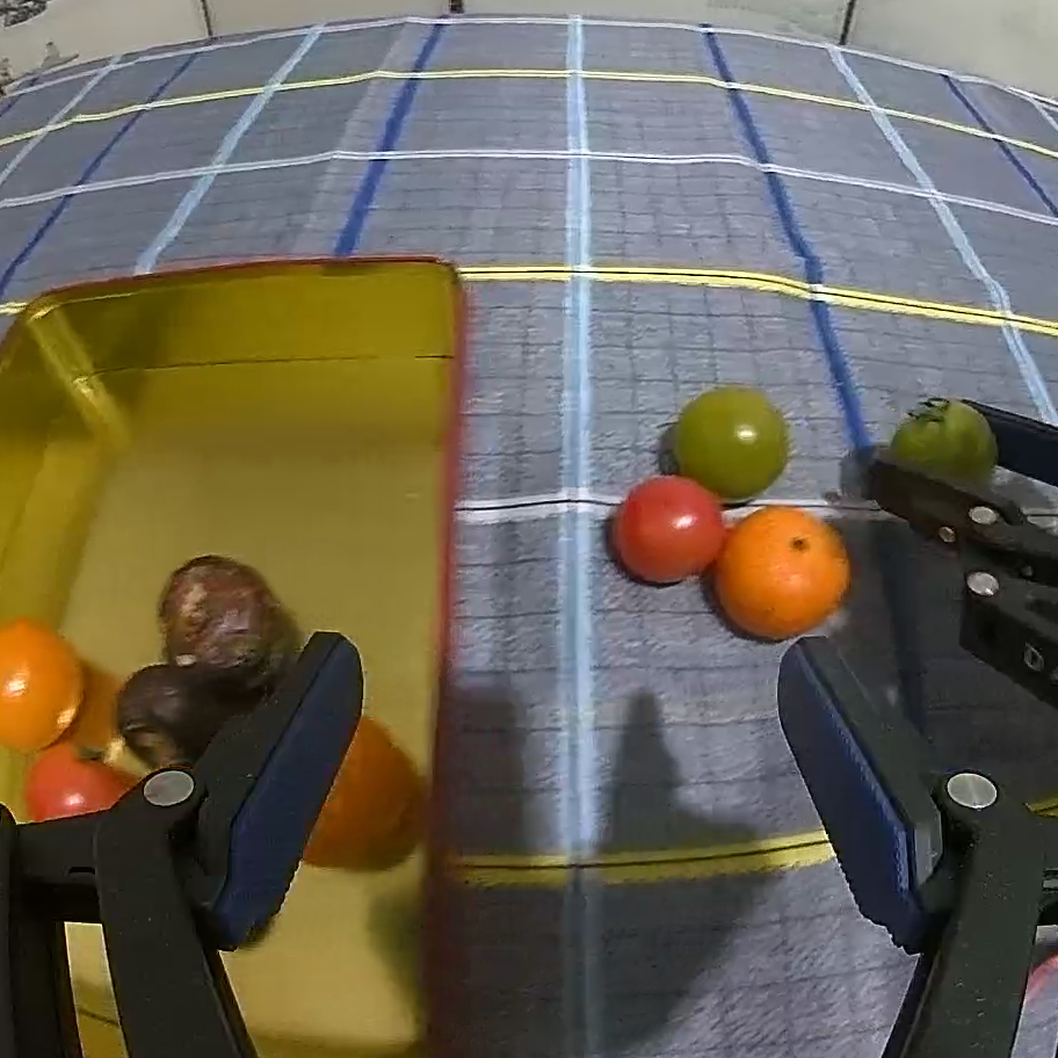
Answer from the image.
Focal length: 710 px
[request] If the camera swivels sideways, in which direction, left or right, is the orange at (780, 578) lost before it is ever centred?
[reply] left
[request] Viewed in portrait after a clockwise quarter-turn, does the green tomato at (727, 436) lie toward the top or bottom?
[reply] bottom
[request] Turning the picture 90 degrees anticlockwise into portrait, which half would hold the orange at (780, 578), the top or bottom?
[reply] top
